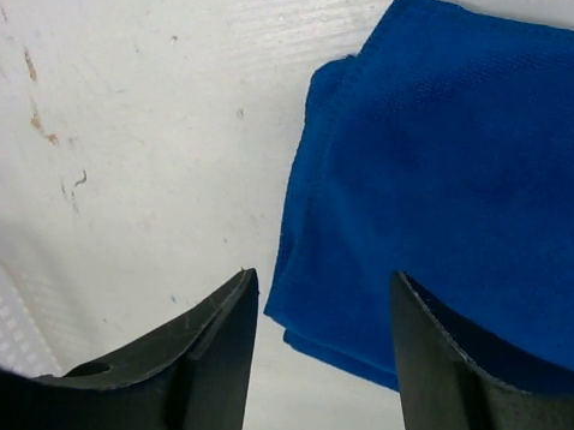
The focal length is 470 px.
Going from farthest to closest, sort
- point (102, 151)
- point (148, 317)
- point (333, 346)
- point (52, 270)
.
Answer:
point (52, 270) > point (148, 317) > point (102, 151) > point (333, 346)

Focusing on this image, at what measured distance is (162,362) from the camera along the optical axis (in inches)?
3.09

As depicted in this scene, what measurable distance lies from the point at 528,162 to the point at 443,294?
0.07 metres

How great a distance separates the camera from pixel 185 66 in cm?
22.5

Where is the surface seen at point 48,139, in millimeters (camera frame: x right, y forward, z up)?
(-140, 291, 44)

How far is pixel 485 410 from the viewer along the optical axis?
0.06m

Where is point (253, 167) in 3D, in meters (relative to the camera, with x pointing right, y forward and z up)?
(-0.015, 0.231, 0.023)

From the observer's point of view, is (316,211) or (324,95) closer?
(324,95)

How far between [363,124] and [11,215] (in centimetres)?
27.3

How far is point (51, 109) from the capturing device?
0.917 feet

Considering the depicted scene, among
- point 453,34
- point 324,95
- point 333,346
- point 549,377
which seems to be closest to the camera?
point 549,377

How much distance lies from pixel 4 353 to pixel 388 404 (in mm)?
279

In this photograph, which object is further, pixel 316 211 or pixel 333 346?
pixel 333 346

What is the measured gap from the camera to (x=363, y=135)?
0.626ft

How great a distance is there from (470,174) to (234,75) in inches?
4.38

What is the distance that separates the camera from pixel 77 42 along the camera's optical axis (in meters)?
0.25

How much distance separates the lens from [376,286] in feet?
0.71

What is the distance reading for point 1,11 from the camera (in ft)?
0.87

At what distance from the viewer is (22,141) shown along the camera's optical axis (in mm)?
303

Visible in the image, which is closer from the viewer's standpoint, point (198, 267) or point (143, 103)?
point (143, 103)

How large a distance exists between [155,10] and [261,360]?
197mm

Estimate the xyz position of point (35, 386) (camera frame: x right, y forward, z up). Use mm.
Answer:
(-22, 43, -15)

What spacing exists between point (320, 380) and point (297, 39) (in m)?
0.18
